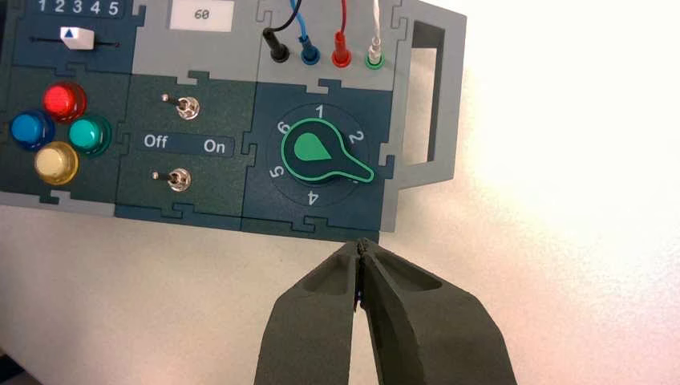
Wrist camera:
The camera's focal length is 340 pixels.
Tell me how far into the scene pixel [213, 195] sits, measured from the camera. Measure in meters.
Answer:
0.251 m
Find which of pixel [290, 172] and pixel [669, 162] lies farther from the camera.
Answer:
Pixel [669, 162]
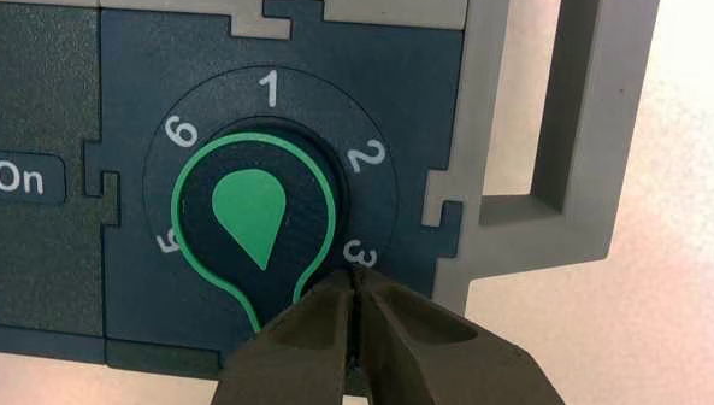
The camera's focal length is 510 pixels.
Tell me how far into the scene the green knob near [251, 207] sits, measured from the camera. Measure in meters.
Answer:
0.126 m
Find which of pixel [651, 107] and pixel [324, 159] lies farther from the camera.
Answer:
Pixel [651, 107]
